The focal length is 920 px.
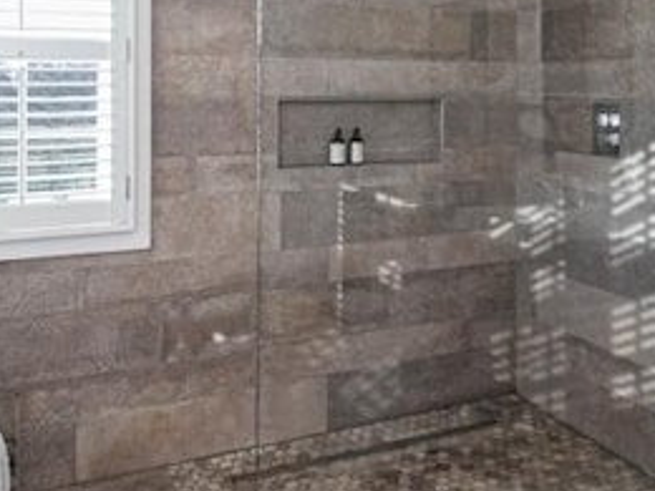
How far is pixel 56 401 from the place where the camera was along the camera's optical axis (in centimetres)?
355

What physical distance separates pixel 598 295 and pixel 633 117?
730 millimetres

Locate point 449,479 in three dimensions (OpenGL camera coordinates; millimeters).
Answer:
(462, -883, -3402)

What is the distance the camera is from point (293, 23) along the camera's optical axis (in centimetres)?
356

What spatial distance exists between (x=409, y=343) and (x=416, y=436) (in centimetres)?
39

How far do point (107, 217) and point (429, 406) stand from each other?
1486 millimetres

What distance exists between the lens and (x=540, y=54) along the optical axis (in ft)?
12.2

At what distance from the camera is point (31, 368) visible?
3.51 m

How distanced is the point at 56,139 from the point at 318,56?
101cm

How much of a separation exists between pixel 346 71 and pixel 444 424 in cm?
148

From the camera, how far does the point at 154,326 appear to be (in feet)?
12.1

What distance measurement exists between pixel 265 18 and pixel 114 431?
1.67 metres

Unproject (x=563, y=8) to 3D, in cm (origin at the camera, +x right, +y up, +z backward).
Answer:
(94, 94, -363)

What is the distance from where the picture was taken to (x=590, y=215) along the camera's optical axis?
11.9ft

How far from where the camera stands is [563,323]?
12.4 feet

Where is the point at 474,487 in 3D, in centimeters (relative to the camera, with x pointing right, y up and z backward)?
(55, -90, -334)

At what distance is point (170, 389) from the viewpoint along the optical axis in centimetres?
371

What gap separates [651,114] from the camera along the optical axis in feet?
10.8
